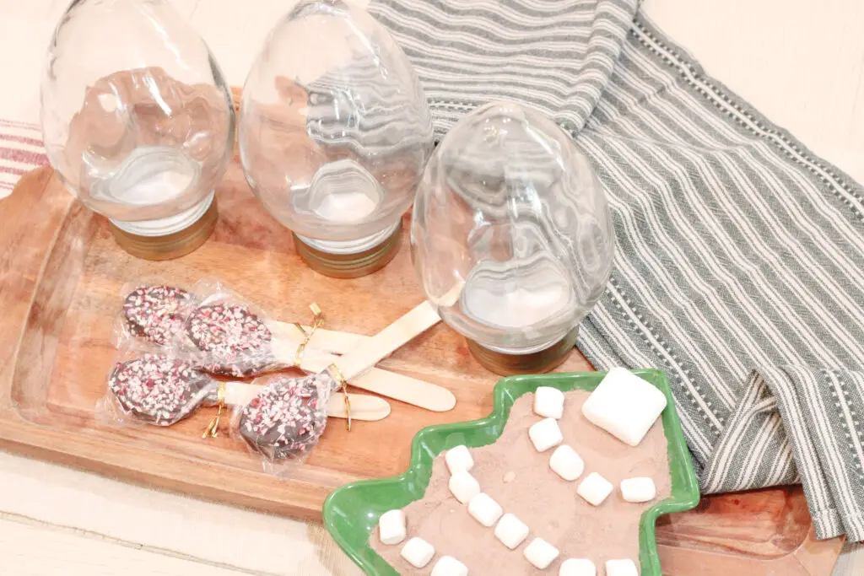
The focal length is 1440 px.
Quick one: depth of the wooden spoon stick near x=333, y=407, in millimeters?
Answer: About 746 mm.
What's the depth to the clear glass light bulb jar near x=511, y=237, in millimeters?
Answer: The camera is 722 mm from the clear glass light bulb jar near x=511, y=237.
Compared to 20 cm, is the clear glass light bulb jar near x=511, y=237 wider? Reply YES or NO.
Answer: NO
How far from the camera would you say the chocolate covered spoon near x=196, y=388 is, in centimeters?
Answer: Around 74.5 cm.
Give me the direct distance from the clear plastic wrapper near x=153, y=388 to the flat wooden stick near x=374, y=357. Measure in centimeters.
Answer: Just about 11.5 cm.
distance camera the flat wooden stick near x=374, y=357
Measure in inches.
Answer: About 29.7 in.
